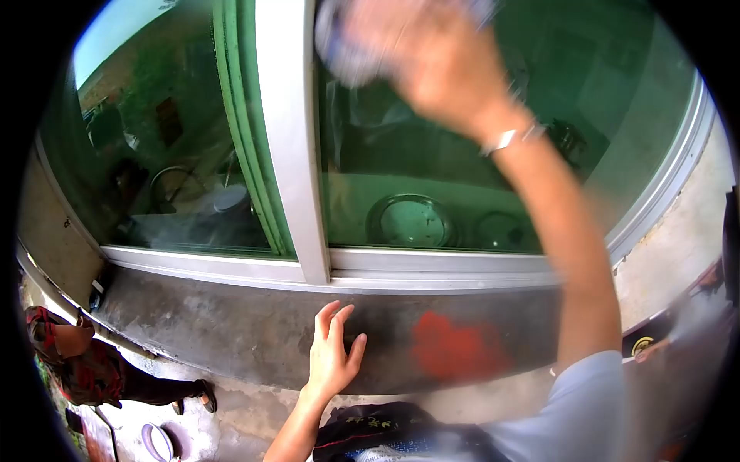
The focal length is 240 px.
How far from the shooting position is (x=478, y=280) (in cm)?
45.4

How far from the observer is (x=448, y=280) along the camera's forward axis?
44.9 centimetres

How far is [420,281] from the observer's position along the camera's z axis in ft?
1.453

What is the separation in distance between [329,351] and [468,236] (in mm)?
590

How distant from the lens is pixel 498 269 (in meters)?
0.450

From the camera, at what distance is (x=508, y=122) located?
0.156m

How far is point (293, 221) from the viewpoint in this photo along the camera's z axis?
11.00 inches

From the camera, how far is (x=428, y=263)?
17.33 inches

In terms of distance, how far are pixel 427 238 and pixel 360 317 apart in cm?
42.3

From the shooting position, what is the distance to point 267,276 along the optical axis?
15.51 inches

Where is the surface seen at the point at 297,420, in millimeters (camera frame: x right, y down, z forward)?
(-125, 265, 271)

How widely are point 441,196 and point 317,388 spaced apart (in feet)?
2.708

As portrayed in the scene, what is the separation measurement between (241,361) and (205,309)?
14.1 cm

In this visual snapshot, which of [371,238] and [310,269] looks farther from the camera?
[371,238]

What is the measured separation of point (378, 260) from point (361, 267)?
0.114ft

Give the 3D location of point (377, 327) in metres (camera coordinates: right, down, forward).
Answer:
(-0.004, 0.150, 0.420)

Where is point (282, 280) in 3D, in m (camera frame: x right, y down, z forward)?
(-0.174, 0.062, 0.398)

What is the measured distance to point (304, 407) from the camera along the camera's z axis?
0.277 meters

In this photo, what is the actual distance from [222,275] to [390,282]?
33.7 centimetres
